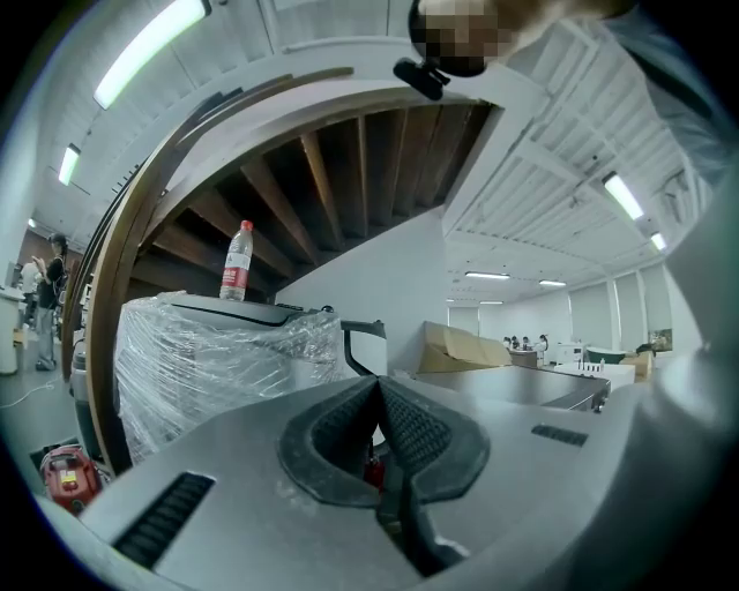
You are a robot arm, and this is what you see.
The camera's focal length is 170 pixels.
What distance is there between point column 346, row 188 and point column 485, row 167, in centimeters? Leave out the unit.
Answer:
113.9
What distance is there between point column 380, row 371 and point column 231, row 284, in centimeters? Leave out the unit.
Answer:
97.1
What distance is there between point column 493, row 267 and point column 229, row 319, in centimeters? Leave out the unit.
Answer:
418.5
Depth to point column 229, row 319, please. Report lengths in centimeters. Leave out the unit.
Answer:
26.6
So which is further, point column 346, row 188 or point column 410, row 361?
Answer:
point column 410, row 361
